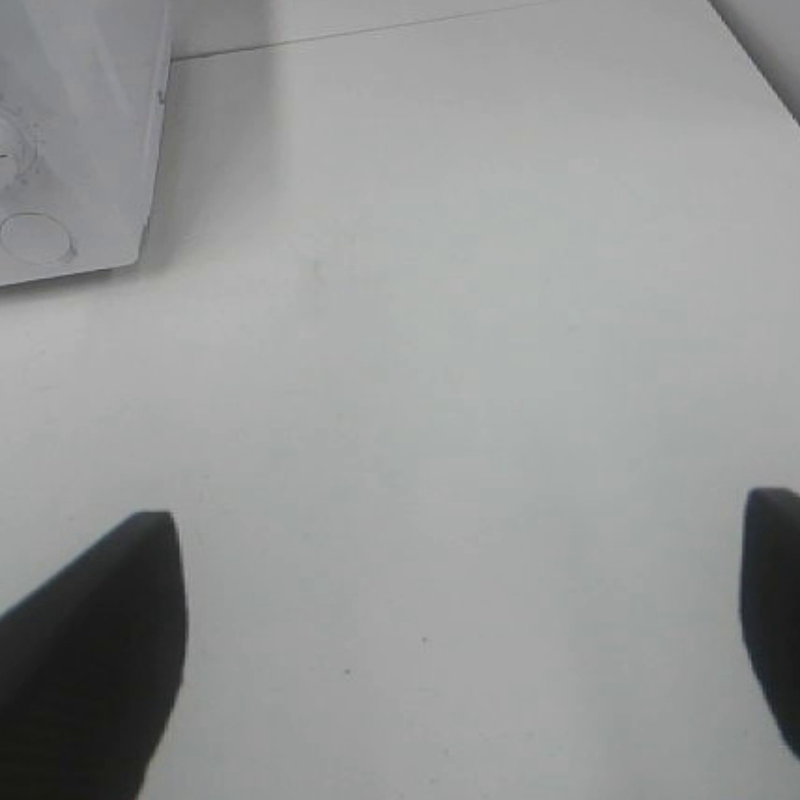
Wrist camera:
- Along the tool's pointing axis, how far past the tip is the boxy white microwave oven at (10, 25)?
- Estimated 340 millimeters.
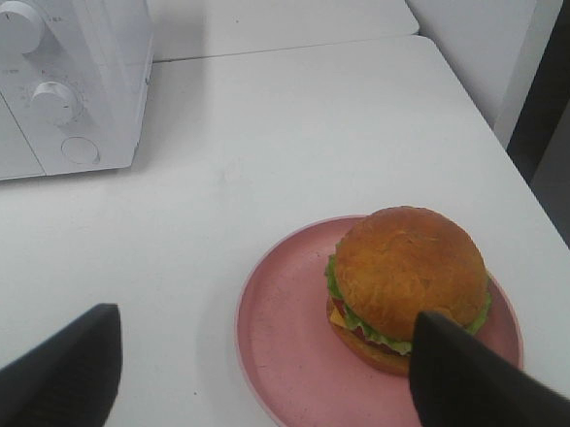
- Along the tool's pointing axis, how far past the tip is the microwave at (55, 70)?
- Estimated 354 millimeters.
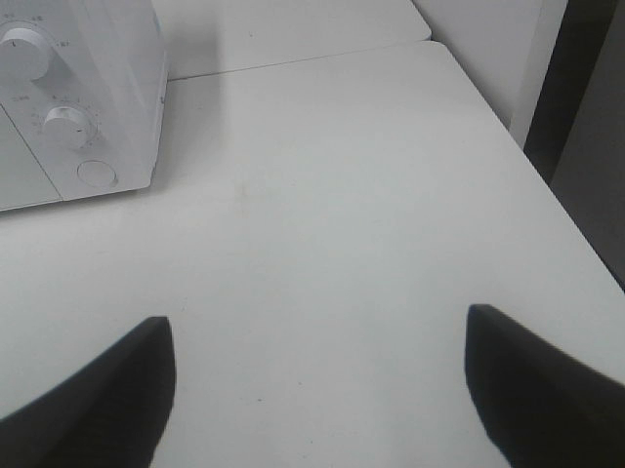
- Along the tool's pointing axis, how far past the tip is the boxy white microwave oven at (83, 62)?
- Estimated 339 millimeters.
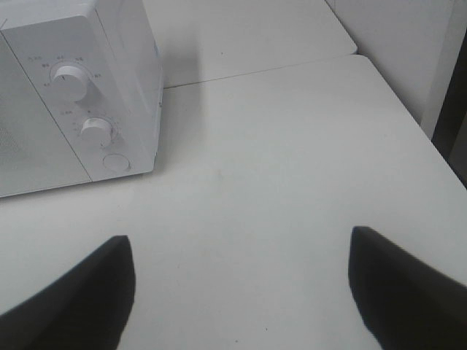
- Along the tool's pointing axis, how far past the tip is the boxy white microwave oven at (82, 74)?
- Estimated 325 millimeters.
